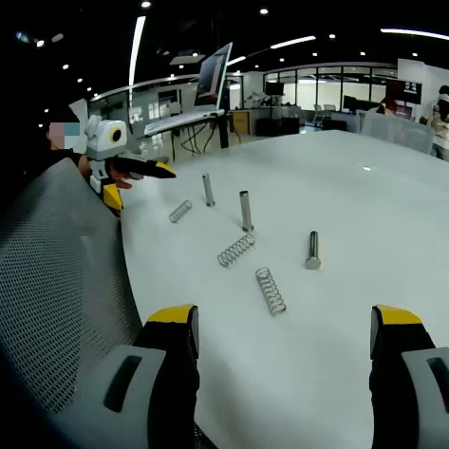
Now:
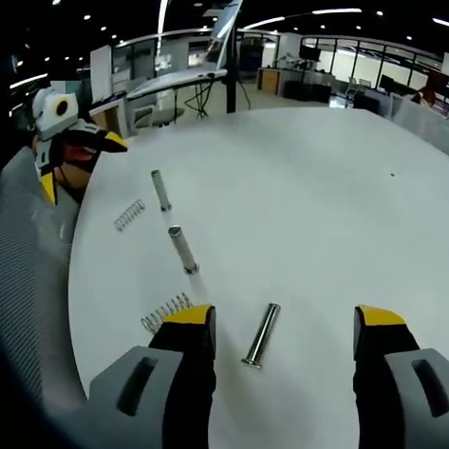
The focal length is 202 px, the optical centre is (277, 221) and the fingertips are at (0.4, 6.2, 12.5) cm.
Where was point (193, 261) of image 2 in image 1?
[250, 222]
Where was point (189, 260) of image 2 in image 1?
[247, 221]
